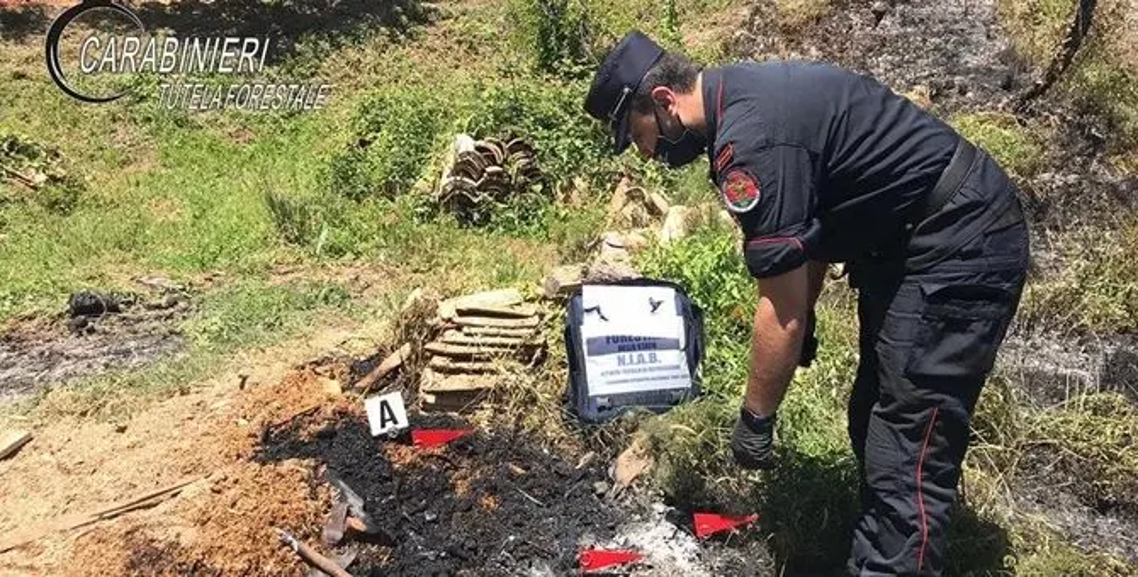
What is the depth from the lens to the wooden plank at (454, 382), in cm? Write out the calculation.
Edge pixels: (420, 382), (497, 382)
Physical size parallel to the image plane ≈ 33.6 cm
Size in pixels = 497 − 420 = 77 px
Focal length ≈ 970 px
Distance from the camera = focal length × physical size ÷ size in pixels = 970 × 33.6 ÷ 77 = 423.3 cm
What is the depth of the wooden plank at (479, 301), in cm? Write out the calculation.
Edge pixels: (436, 310), (521, 293)
Physical size parallel to the image plane ≈ 39.9 cm
Size in pixels = √((521 − 436)² + (310 − 293)²) = 87 px
Distance from the camera = focal length × physical size ÷ size in pixels = 970 × 39.9 ÷ 87 = 444.9 cm
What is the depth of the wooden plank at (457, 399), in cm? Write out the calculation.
Edge pixels: (420, 400), (486, 397)
Physical size parallel to the image plane ≈ 28.7 cm
Size in pixels = √((486 − 420)² + (400 − 397)²) = 66 px
Distance from the camera = focal length × physical size ÷ size in pixels = 970 × 28.7 ÷ 66 = 421.8 cm
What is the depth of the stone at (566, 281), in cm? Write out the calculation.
Edge pixels: (544, 278), (584, 278)
Physical size parallel to the image plane ≈ 18.7 cm
Size in pixels = 584 − 544 = 40 px
Distance from the camera = focal length × physical size ÷ size in pixels = 970 × 18.7 ÷ 40 = 453.5 cm
